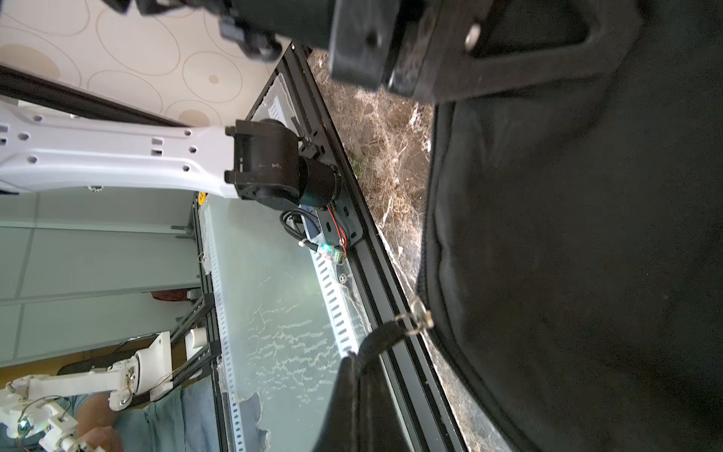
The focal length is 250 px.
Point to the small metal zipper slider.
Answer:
[420, 313]

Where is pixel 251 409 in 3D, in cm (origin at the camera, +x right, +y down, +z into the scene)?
(-21.0, 33.6, 49.3)

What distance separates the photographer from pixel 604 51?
0.090 metres

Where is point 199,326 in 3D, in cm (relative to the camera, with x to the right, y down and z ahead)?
(-43.6, 25.9, 68.8)

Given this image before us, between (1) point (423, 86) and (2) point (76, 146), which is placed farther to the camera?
(2) point (76, 146)

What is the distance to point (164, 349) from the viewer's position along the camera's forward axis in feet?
2.405

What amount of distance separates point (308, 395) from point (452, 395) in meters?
0.233

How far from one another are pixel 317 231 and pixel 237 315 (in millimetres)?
308

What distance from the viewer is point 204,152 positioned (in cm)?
25.8

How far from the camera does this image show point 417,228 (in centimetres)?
30.3

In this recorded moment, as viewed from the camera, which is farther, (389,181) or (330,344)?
(330,344)

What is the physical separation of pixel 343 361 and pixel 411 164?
0.862 ft

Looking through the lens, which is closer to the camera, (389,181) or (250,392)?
(389,181)

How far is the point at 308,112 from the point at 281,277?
279 millimetres

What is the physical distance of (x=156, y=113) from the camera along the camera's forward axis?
0.516m

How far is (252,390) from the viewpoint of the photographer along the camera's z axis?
19.44 inches

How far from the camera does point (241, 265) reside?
561 mm

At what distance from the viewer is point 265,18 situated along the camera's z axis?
8.7cm
